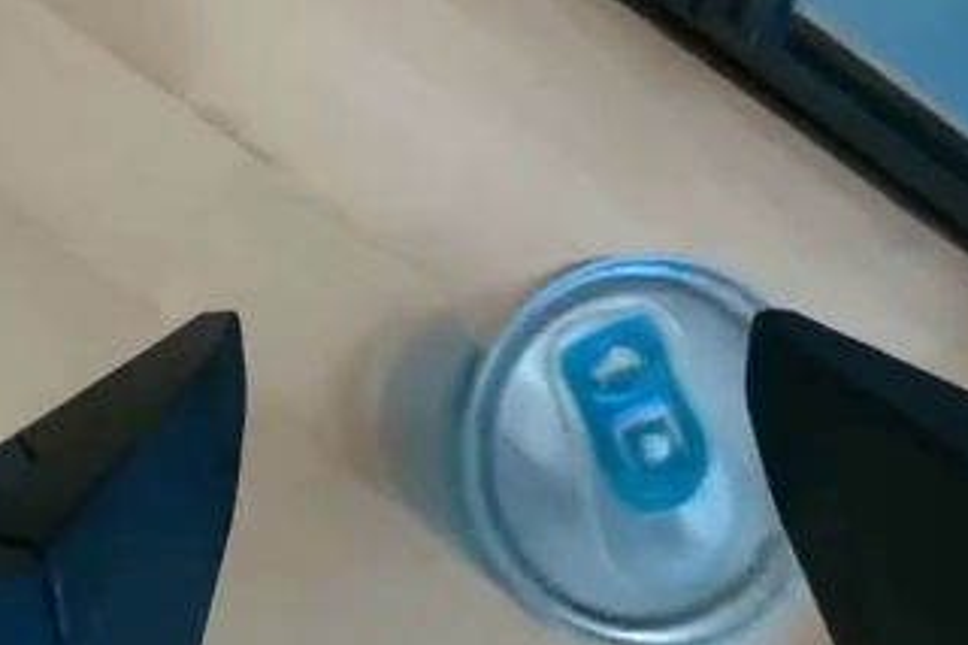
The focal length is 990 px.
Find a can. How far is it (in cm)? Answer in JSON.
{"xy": [606, 501], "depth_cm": 25.3}
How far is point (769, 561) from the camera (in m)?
0.261
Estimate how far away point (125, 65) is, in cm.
25.9
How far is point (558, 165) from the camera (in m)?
0.275
